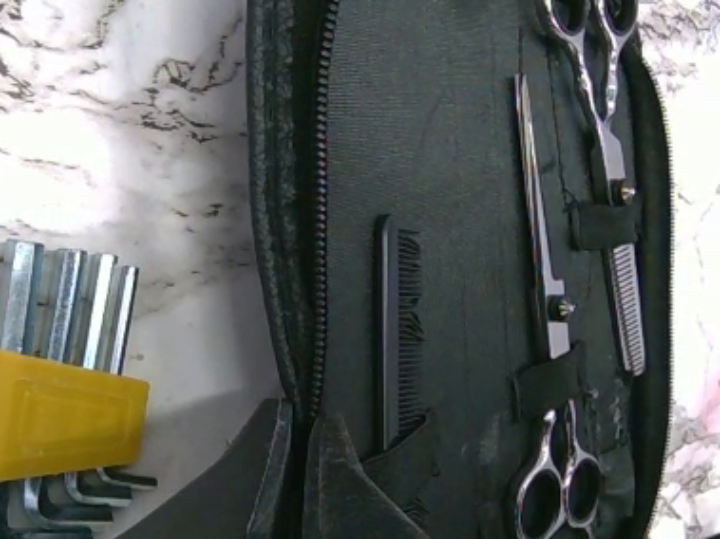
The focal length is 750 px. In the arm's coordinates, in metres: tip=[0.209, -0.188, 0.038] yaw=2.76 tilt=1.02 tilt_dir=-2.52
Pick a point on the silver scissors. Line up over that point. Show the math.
Silver scissors: pixel (606, 122)
Spot straight below the gripper: (221, 413)
Gap right in the image ≈ 0.138 m
Gap up in the image ≈ 0.082 m
Image right, in the arm's axes = (cos(yaw), sin(yaw)) = (cos(2.76), sin(2.76)) = (-0.928, 0.372)
Image up, in the arm's axes = (-sin(yaw), cos(yaw)) = (-0.372, -0.928)
Move = gap right · image right + gap up · image up = 0.138 · (-0.928, 0.372) + 0.082 · (-0.372, -0.928) = (-0.159, -0.025) m
Target = tip + move = (0.209, -0.188) + (-0.159, -0.025) = (0.050, -0.213) m
Distance to move = √((-0.159)² + (-0.025)²) = 0.161 m
Lined up already (within 0.02 m)? 0.161 ≥ 0.02, so no
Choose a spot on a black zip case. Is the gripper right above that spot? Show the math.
Black zip case: pixel (460, 158)
Spot straight below the gripper: (221, 413)
Gap right in the image ≈ 0.070 m
Gap up in the image ≈ 0.064 m
Image right, in the arm's axes = (cos(yaw), sin(yaw)) = (cos(2.76), sin(2.76)) = (-0.928, 0.372)
Image up, in the arm's axes = (-sin(yaw), cos(yaw)) = (-0.372, -0.928)
Move = gap right · image right + gap up · image up = 0.070 · (-0.928, 0.372) + 0.064 · (-0.372, -0.928) = (-0.089, -0.033) m
Target = tip + move = (0.209, -0.188) + (-0.089, -0.033) = (0.120, -0.221) m
Distance to move = √((-0.089)² + (-0.033)²) = 0.095 m
Lined up (within 0.02 m)? 0.095 ≥ 0.02, so no
